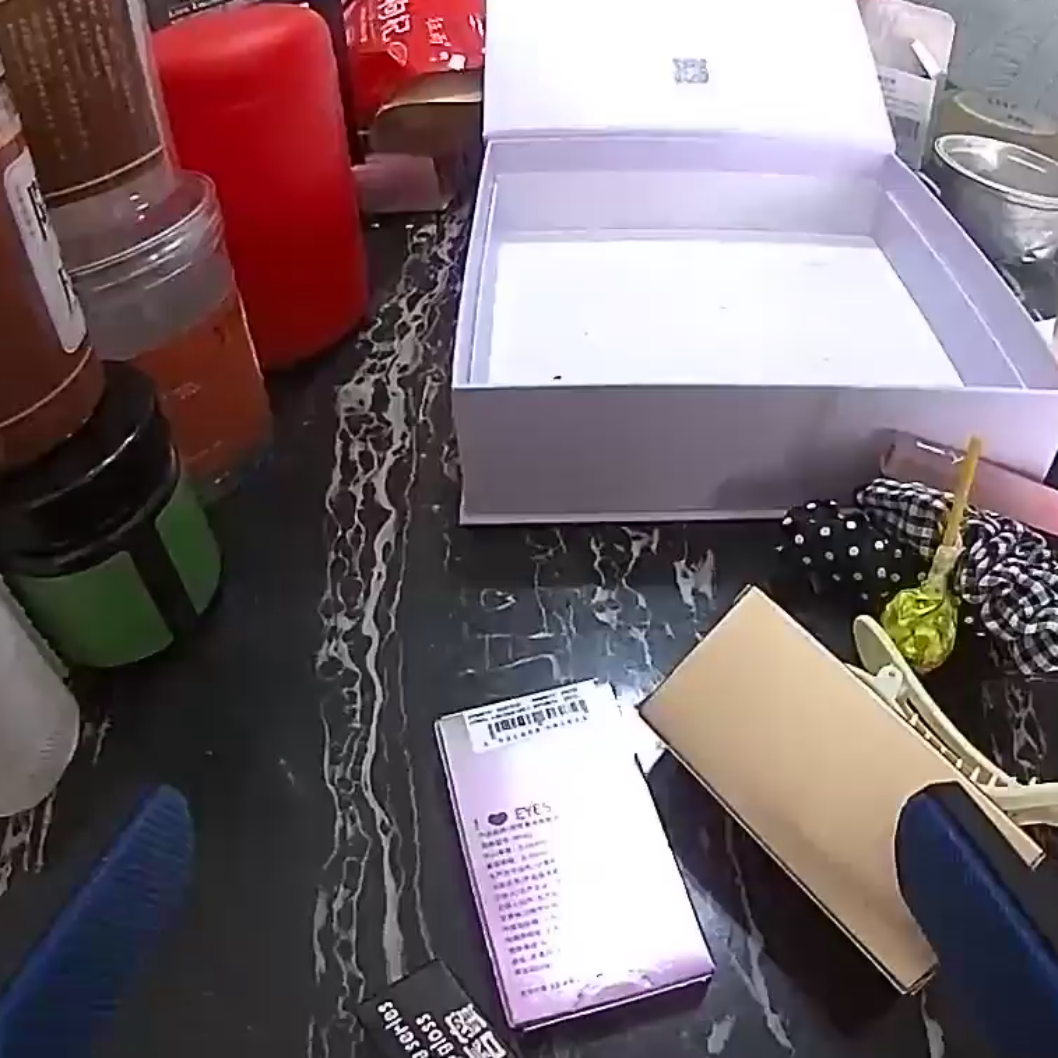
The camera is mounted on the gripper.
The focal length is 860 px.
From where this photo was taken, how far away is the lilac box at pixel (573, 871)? 19.6 centimeters or so.
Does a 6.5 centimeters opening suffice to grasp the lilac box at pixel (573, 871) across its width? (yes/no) yes
